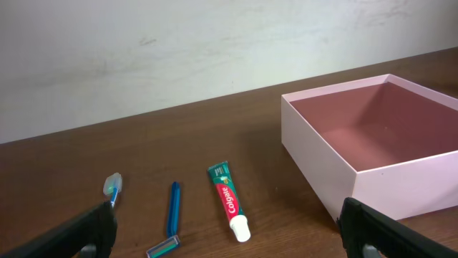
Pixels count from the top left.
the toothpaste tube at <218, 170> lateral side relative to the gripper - left
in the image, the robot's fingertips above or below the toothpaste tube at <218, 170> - below
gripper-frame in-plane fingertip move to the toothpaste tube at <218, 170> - 1.7 cm to the left / 14.3 cm down
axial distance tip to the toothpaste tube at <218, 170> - 22.4 cm
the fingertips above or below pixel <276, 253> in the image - above
